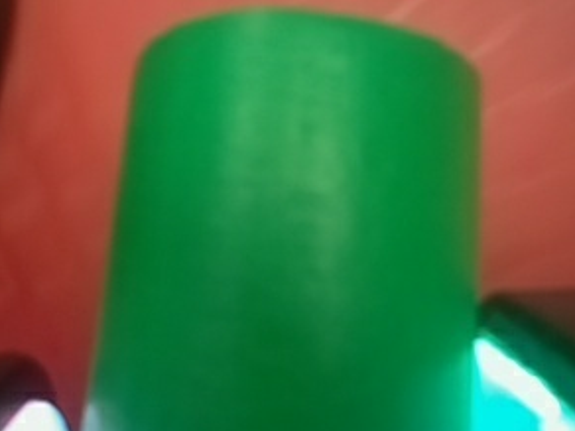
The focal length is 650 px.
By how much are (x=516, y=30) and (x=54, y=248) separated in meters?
0.07

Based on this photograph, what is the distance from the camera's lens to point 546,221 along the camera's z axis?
0.09m

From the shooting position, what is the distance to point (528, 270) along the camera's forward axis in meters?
0.09

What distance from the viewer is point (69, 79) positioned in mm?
84

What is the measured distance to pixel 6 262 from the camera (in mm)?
83

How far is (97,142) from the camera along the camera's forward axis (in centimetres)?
8.4

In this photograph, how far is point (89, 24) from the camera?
3.31 inches

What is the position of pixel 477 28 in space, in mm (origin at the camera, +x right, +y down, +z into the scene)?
(25, -25, 85)

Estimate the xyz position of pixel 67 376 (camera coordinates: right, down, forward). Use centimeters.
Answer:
(-2.8, 2.1, 8.3)

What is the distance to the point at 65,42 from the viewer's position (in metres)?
0.08

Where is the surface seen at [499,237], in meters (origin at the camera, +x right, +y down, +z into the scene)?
(0.027, 0.003, 0.085)

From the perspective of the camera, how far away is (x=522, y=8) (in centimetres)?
8.5

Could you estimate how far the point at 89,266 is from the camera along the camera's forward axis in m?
0.08
